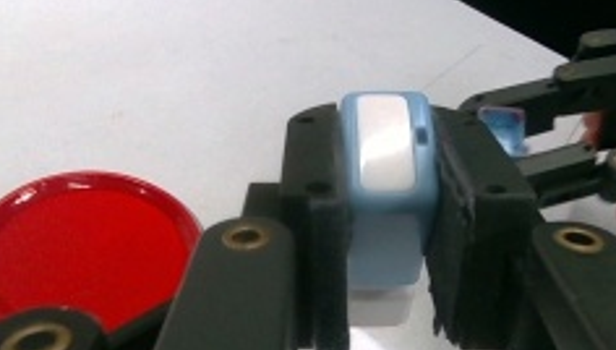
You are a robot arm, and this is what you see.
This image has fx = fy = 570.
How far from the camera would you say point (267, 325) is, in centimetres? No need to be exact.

6 centimetres.

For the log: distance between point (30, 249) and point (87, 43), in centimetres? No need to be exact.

15 centimetres.

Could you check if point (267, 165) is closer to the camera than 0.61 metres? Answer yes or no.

Yes.

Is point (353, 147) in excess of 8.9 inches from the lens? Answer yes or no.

No.

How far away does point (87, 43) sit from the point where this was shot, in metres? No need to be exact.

0.31 metres.

